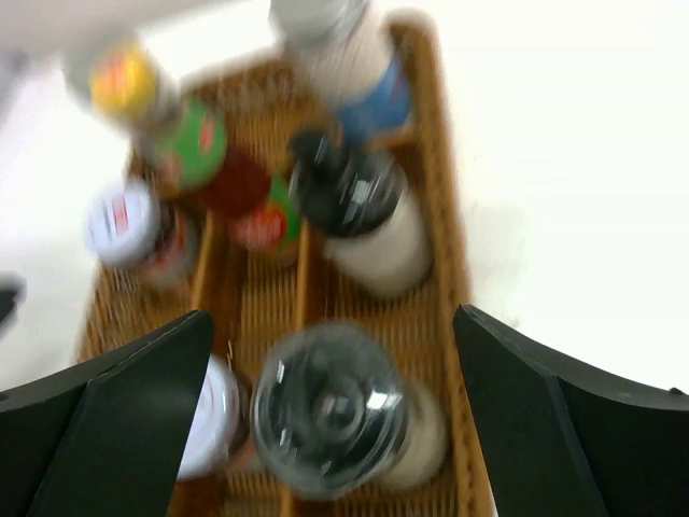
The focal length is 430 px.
Would the grey-capped bottle at pixel [334, 409] be more than 8cm from the camera in this shot? Return JSON.
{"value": true}
Distance of the spot at [510, 290] relative to the grey-capped bottle at pixel [334, 409]? Report lengths in centimetres. Return JSON.
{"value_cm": 18.5}
What's the range from the camera to the spot at [381, 295]? Report lengths in centimetres. Return JSON.
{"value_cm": 30.6}
Is the spot at [235, 228] less than 20cm from the camera? Return JSON.
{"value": false}
If I'm looking through this camera, how far away is the spot at [510, 290]? Report lengths in centimetres. Return JSON.
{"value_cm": 29.4}
Compute the depth difference, the spot at [562, 180] minus the spot at [408, 475]. Report lengths in centimetres. Return JSON.
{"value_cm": 7.7}
The spot at [408, 475] and the spot at [381, 295]: distance? Report lengths in centimetres. Return JSON.
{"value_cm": 11.9}
